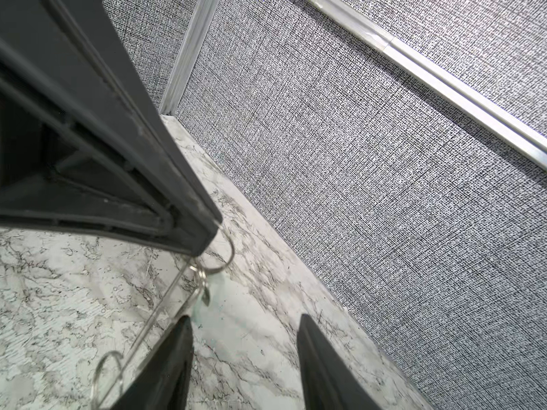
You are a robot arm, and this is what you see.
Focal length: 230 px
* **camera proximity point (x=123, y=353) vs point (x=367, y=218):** Point (x=123, y=353)
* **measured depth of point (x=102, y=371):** 25 centimetres
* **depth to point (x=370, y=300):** 63 centimetres
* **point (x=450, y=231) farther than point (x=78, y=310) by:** 27 centimetres
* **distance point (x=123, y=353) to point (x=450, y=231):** 63 centimetres
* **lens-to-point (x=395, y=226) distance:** 58 centimetres
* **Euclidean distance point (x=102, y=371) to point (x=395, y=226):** 60 centimetres
